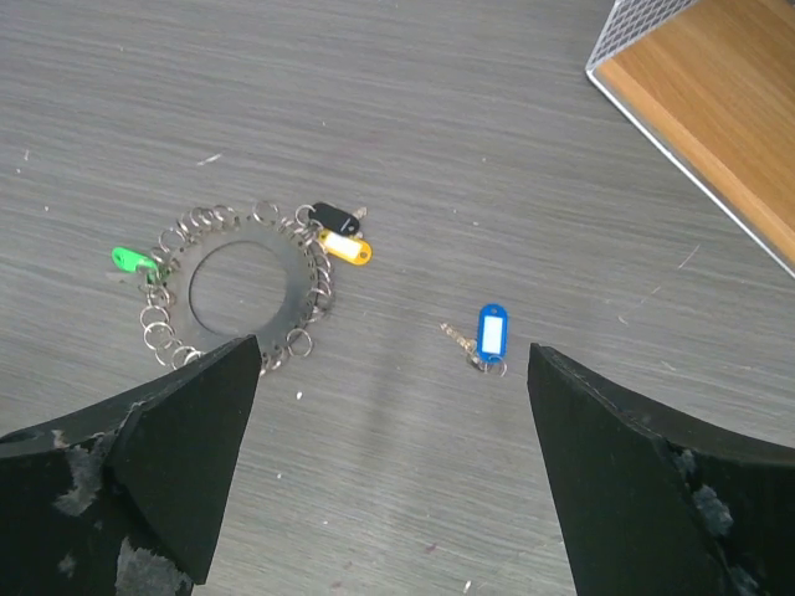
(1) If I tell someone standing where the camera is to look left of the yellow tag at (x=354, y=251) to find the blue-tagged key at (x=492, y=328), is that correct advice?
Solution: No.
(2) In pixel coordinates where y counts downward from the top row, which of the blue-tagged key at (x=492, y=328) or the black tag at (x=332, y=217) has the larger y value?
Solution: The blue-tagged key.
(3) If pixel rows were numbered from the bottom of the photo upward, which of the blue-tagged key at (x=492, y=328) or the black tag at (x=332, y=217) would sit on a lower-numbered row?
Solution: The blue-tagged key.
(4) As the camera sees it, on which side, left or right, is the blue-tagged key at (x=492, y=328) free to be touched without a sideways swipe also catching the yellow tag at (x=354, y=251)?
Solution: Right.
